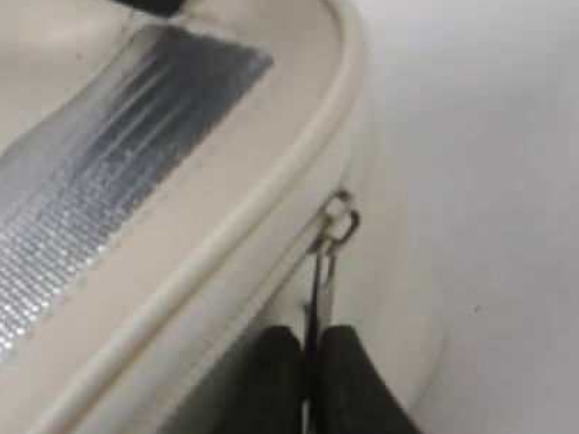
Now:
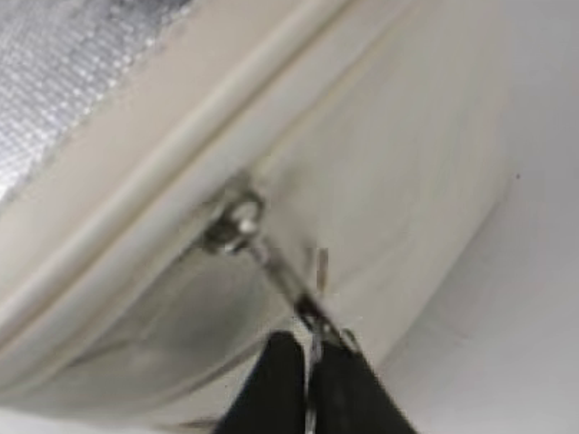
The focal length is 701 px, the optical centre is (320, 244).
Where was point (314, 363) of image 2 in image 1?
on the gripper
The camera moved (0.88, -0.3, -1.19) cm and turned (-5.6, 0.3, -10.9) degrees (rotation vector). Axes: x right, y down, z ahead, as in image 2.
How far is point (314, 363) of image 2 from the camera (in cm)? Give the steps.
Match in image 1: it moves with the camera, so can't triangulate
Depth ≈ 10.5 cm
